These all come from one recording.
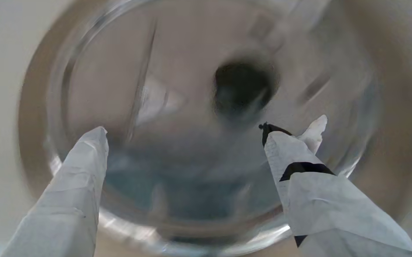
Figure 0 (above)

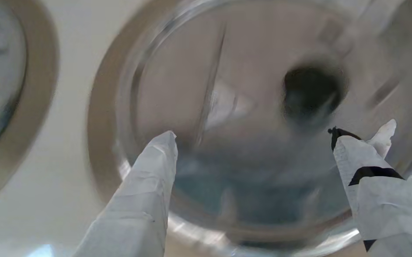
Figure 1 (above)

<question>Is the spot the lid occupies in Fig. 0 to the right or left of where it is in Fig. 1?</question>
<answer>left</answer>
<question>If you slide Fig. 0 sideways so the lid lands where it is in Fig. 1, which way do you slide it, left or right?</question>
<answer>right</answer>
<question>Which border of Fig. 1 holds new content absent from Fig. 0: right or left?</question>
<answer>left</answer>
